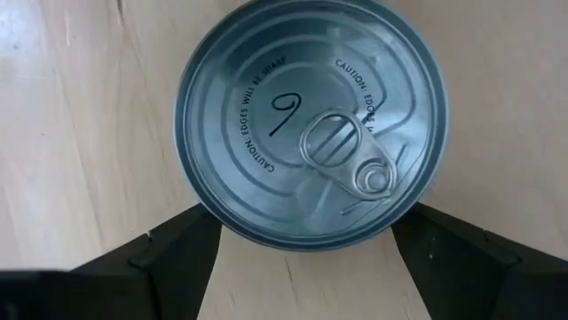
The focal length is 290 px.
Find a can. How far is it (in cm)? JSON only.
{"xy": [311, 116], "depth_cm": 8.0}
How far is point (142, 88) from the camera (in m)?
0.146
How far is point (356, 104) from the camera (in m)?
0.078
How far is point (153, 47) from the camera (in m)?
0.148
